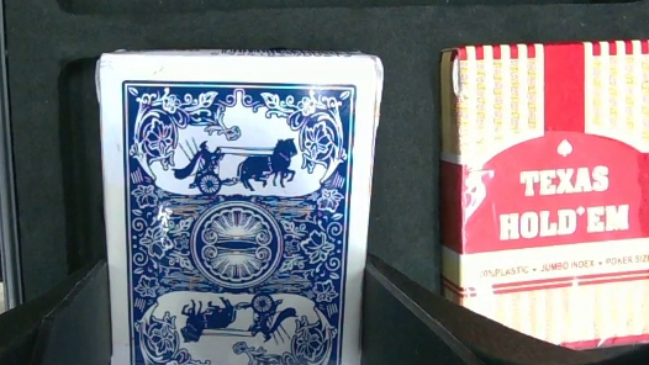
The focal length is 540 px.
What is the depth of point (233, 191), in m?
0.123
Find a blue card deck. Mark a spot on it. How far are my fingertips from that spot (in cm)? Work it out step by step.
Where the fingertips would meet: at (237, 261), depth ≈ 14.6 cm
Blue card deck: at (238, 128), depth ≈ 12.0 cm
Ahead = object depth - fingertip depth = 12.0 - 14.6 = -2.6 cm
Right of the fingertips ≈ 0.1 cm
Down from the fingertips ≈ -3.6 cm
Total distance = sqrt(ahead^2 + right^2 + down^2) = sqrt((-2.6)^2 + 0.1^2 + (-3.6)^2) = 4.4 cm
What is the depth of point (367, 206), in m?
0.120
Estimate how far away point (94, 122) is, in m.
0.153
